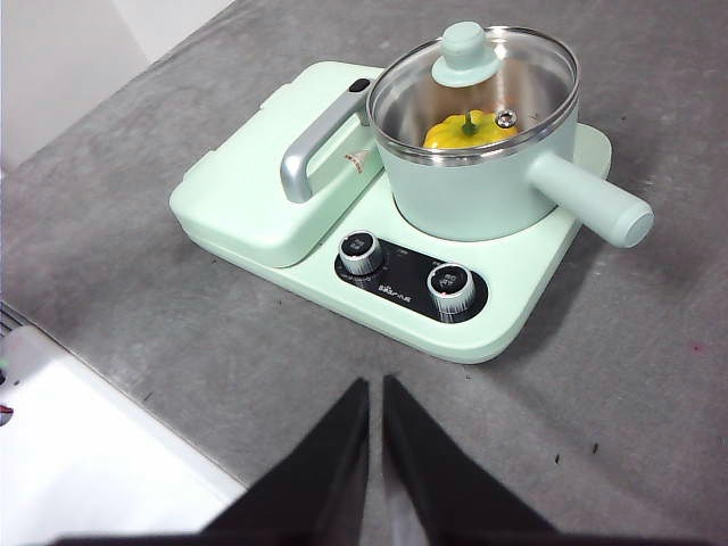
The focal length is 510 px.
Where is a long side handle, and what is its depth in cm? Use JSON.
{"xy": [590, 205], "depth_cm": 32.6}
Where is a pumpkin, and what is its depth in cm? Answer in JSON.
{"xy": [469, 131], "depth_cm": 39.8}
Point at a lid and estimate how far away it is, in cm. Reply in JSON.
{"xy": [476, 93], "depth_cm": 38.1}
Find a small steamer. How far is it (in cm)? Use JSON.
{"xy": [484, 181], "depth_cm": 35.9}
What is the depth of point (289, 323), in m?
0.473
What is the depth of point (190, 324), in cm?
50.2
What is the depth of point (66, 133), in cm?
82.3
